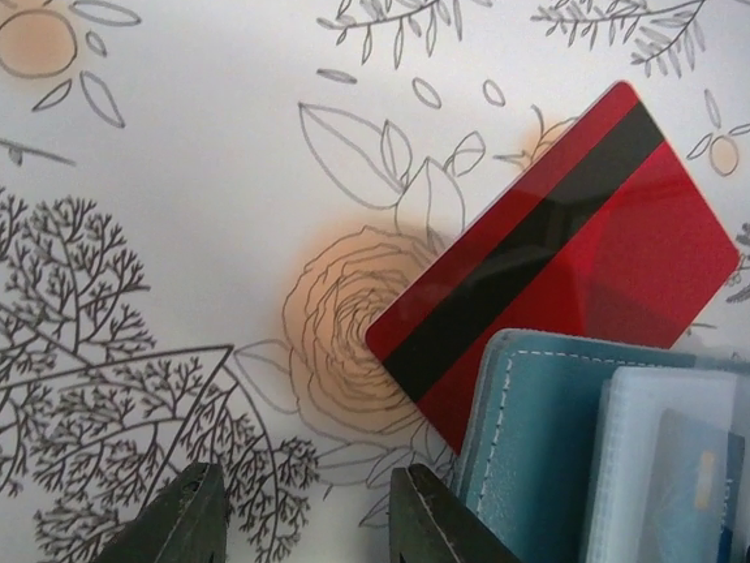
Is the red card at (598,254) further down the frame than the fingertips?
No.
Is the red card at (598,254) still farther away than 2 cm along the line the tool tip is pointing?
Yes.
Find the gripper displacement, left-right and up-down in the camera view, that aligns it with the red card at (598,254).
Right by 6.3 cm and up by 2.7 cm.
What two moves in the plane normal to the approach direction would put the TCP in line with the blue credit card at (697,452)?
Right by 7.2 cm and up by 0.1 cm.
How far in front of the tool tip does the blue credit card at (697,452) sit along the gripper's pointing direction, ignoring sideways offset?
1.0 cm.
